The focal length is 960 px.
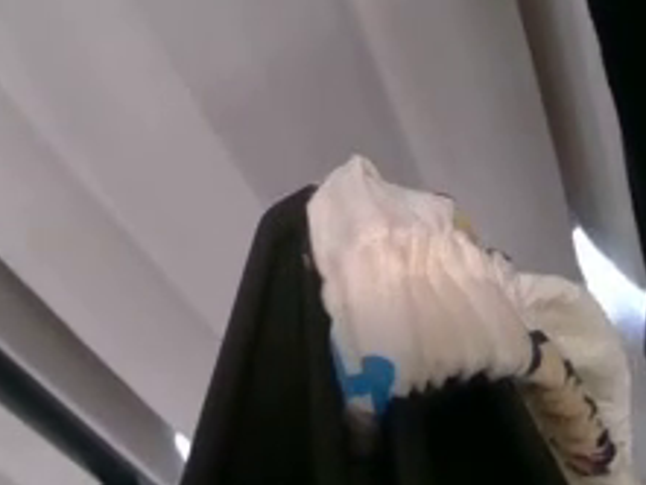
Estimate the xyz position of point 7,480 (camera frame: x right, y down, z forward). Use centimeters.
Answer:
(-34.8, 26.3, 102.1)

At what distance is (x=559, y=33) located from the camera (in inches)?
37.34

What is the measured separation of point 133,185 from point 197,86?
11.3 cm

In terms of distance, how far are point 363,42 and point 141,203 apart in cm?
23.6

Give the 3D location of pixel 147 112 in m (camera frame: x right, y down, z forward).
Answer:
(-0.141, -0.103, 0.754)

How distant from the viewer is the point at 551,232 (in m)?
1.136

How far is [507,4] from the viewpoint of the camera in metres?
0.862

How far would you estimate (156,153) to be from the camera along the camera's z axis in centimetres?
78.8

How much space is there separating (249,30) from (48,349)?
39.4 centimetres

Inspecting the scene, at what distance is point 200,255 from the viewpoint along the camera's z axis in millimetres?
904

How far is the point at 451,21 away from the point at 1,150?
400 mm

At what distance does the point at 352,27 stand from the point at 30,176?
0.292 metres

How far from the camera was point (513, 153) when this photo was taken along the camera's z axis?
1009 mm

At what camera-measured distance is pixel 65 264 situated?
2.800ft

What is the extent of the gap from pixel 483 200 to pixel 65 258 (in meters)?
0.446

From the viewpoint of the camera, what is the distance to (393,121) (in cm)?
88.7

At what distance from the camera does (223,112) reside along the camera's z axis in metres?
0.784

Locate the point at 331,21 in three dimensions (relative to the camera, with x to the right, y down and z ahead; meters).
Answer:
(0.006, -0.179, 0.776)
